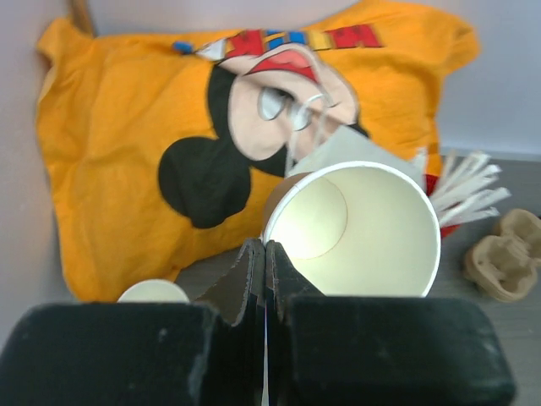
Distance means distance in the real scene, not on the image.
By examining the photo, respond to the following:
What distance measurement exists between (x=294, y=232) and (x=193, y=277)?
0.375 metres

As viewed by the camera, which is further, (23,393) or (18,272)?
(18,272)

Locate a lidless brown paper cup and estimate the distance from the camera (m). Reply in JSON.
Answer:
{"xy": [355, 228], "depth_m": 0.212}

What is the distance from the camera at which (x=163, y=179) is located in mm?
450

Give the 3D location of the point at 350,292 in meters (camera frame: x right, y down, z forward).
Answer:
(0.046, 0.051, 0.192)

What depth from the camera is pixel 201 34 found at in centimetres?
53.6

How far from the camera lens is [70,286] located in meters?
0.469

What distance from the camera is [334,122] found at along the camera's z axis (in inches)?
19.74

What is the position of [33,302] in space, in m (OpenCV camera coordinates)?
(-0.316, 0.130, 0.436)

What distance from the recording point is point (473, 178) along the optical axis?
509mm

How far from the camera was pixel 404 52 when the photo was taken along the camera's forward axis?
1.622 ft

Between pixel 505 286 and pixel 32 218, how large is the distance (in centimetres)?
76.0

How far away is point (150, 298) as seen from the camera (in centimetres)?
40.0

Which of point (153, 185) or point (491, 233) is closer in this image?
point (153, 185)

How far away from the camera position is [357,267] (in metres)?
0.200

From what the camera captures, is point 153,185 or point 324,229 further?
point 153,185

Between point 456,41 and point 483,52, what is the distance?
0.112 metres

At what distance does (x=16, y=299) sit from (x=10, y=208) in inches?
4.39
